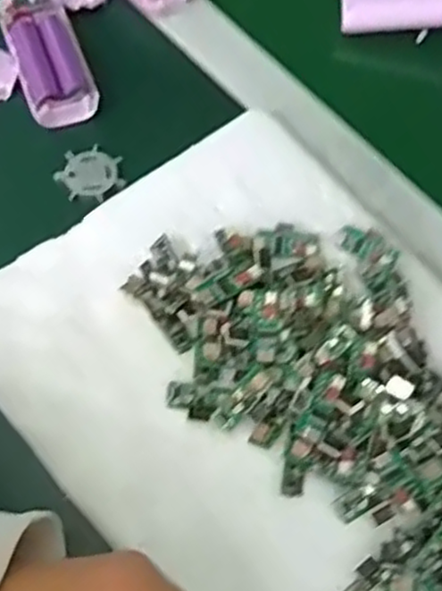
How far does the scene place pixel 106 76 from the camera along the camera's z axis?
1.651 ft

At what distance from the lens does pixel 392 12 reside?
521mm

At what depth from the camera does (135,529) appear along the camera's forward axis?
33.7cm

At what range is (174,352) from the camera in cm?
38.6

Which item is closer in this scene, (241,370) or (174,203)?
(241,370)

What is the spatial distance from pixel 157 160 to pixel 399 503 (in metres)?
0.262

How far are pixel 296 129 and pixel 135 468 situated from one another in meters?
0.255

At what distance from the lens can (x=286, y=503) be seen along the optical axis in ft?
1.142

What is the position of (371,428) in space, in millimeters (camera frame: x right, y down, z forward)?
(78, 69, 347)

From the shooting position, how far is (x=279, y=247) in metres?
0.419

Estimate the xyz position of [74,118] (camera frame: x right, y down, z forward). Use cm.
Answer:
(-9.5, -11.1, 47.5)

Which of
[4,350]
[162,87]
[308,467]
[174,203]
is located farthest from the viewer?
[162,87]

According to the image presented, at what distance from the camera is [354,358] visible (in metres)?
0.378

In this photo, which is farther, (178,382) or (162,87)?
(162,87)

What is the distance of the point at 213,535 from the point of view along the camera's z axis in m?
0.339

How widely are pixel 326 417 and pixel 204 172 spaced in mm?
187

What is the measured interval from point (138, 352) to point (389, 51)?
35.4 cm

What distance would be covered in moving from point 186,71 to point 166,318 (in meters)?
0.194

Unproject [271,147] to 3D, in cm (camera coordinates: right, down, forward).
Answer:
(3.3, -9.3, 47.3)

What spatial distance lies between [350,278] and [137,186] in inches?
5.72

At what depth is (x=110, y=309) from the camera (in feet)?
1.305

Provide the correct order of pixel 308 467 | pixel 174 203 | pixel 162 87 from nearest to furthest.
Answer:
1. pixel 308 467
2. pixel 174 203
3. pixel 162 87
